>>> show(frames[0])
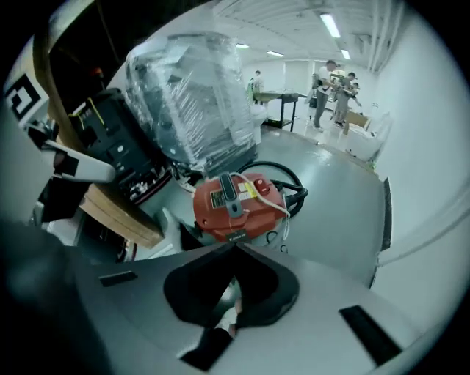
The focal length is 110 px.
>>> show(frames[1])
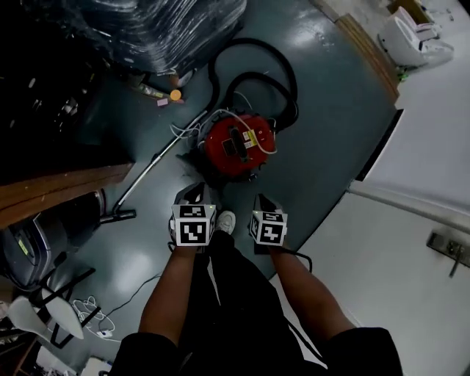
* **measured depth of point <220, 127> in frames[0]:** 63.9 cm.
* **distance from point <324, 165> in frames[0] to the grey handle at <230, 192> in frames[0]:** 114.9 cm.
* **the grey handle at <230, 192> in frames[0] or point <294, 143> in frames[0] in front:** The grey handle at <230, 192> in frames[0].
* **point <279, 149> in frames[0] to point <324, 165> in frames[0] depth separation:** 25.3 cm.
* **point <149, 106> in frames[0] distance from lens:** 43.5 cm.
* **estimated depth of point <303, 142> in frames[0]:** 127.4 cm.
